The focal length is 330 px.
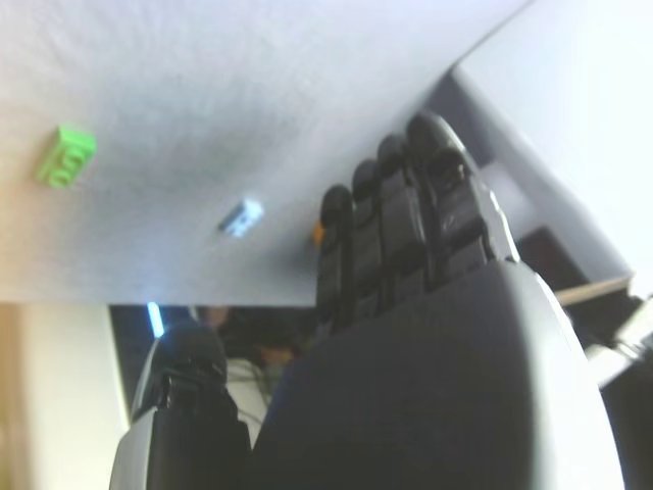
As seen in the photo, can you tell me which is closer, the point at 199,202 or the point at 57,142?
the point at 57,142

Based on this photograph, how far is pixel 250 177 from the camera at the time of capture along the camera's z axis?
243 millimetres

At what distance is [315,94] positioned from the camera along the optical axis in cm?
20.4

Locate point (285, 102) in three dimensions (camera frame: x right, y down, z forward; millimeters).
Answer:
(-38, -94, 200)

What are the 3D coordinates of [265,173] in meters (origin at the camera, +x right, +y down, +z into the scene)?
(-0.061, -0.064, 0.246)

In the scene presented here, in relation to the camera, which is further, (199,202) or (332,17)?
(199,202)

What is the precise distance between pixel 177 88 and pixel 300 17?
70 mm

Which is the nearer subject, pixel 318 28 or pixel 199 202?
pixel 318 28

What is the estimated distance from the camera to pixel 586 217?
0.174 m

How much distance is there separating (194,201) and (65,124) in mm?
90

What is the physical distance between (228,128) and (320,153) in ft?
0.237

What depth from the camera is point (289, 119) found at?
0.213 m

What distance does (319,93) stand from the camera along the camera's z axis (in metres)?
0.205

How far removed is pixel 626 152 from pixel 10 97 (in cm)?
28.7

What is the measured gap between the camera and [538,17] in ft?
0.656

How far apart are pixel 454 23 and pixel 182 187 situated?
20.0cm

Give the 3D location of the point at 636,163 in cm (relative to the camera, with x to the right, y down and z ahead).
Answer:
(14.3, -4.8, 16.5)

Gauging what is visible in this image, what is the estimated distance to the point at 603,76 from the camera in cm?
17.8

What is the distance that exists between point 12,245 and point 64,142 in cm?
10.1

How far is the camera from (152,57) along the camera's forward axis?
0.150m

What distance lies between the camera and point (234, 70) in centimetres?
17.1
